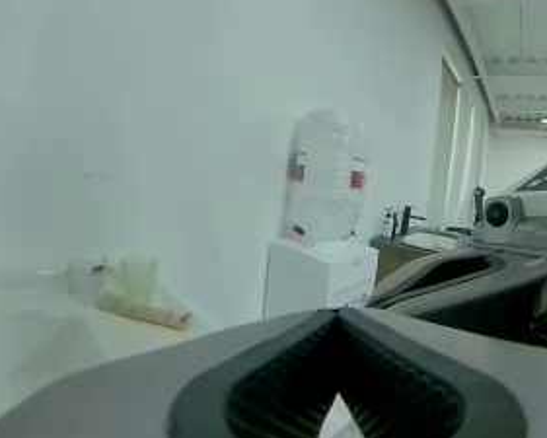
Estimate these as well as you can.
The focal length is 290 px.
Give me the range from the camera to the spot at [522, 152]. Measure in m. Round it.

approximately 3.5 m

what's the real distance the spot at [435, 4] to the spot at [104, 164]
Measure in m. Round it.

approximately 2.8 m

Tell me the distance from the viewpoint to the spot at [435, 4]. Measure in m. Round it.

approximately 1.9 m

